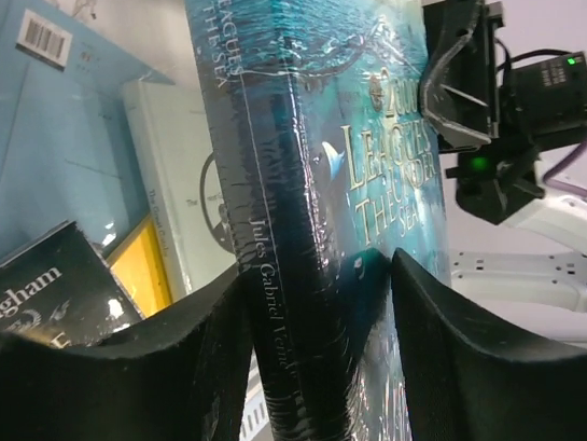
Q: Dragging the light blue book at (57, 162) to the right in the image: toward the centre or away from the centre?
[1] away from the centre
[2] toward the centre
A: 2
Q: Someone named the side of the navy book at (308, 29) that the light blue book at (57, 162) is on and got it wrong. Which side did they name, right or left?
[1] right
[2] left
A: 1
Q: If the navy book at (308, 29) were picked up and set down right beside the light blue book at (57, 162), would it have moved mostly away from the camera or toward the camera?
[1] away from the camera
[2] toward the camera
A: 1
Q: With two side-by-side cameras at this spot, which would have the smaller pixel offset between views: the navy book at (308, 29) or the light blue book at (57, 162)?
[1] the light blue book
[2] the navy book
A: 1
